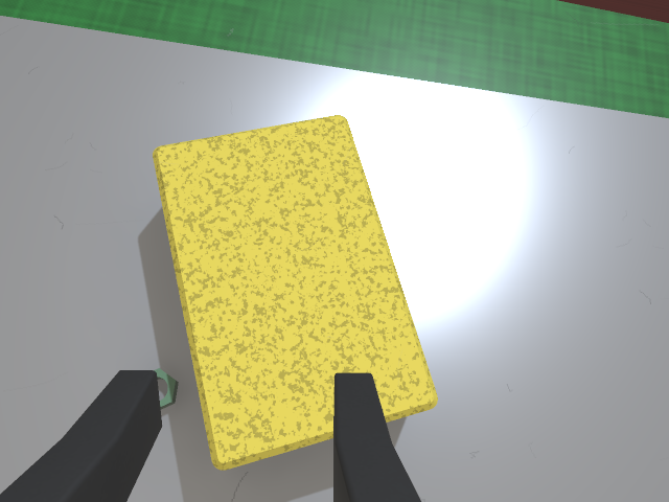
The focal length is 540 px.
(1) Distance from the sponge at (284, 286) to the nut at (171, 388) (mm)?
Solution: 57 mm.
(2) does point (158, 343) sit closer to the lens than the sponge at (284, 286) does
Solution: No.
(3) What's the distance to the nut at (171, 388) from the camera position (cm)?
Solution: 19 cm.
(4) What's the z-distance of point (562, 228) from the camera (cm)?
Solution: 24 cm.
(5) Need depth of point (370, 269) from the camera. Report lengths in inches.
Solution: 7 in.
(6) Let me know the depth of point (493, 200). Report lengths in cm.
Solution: 24 cm.
